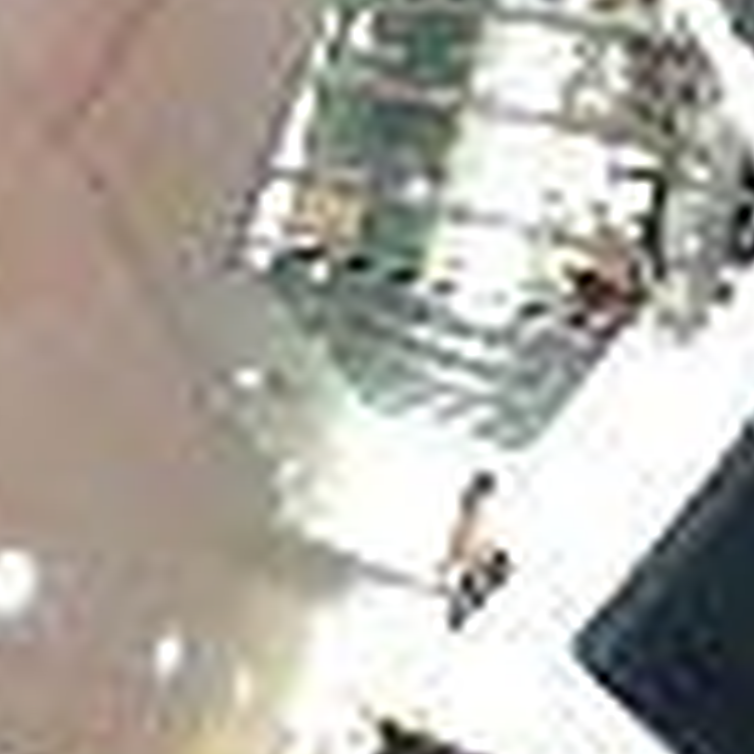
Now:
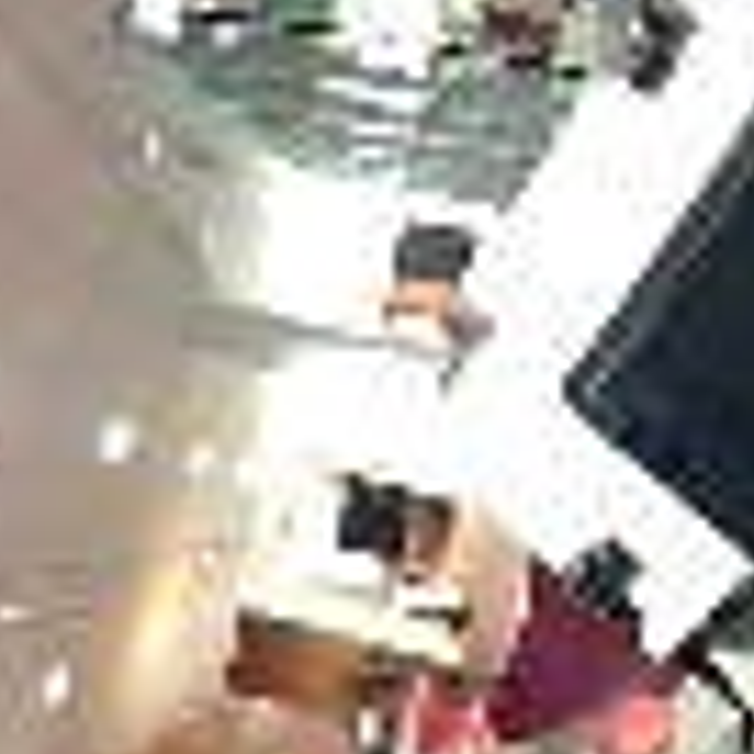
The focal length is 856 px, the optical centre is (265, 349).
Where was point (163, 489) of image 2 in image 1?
[202, 709]
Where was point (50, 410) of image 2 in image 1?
[103, 612]
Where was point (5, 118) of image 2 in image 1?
[110, 325]
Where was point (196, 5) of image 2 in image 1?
[297, 240]
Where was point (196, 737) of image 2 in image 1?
out of view
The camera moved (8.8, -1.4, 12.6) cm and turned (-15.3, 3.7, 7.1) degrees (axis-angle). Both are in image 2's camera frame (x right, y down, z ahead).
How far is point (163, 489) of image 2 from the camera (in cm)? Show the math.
Same point in image 1: (202, 709)
Lens distortion: too large to triangulate
Depth by eye ≈ 560.8 cm
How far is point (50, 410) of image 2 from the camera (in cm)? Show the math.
Same point in image 1: (103, 612)
Lens distortion: too large to triangulate
Depth by eye ≈ 421.2 cm
